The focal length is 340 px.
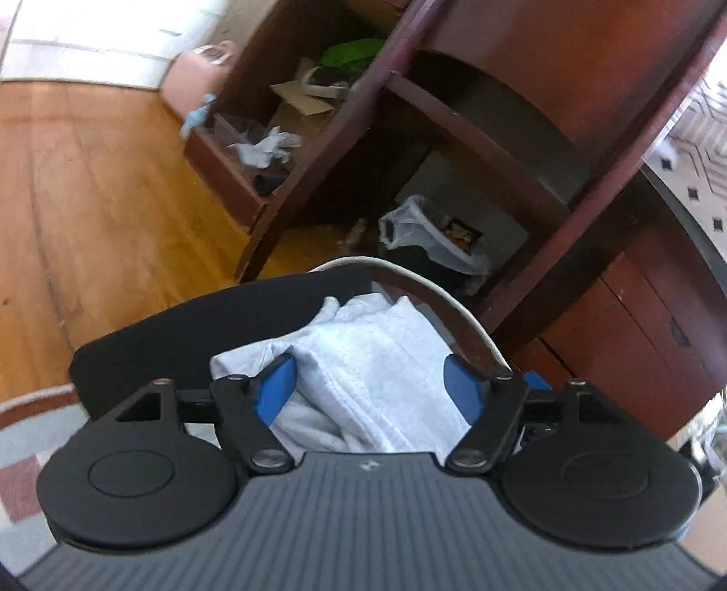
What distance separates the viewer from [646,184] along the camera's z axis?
39.0 cm

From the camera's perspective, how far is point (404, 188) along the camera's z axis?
94.0 centimetres

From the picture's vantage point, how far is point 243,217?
70.2cm

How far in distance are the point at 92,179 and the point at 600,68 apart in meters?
0.879

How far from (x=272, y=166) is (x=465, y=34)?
0.568 meters

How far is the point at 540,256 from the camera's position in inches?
16.66

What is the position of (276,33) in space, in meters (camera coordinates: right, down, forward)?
(-0.251, -0.689, 0.704)

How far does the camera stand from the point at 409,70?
48.9 cm

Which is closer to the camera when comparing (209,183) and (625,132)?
(625,132)

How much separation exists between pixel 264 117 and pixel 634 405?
116.9 centimetres

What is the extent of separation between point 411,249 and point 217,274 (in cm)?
38.5

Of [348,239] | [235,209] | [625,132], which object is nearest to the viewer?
[625,132]

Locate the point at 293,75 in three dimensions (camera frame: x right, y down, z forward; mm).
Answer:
(-224, -630, 848)

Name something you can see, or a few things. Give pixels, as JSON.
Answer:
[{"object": "white garment", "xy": [363, 364]}, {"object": "dark chair seat", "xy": [181, 327]}]

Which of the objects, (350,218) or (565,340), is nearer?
(565,340)

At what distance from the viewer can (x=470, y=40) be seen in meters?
0.390

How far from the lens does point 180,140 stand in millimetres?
786

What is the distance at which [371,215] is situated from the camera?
3.134 feet
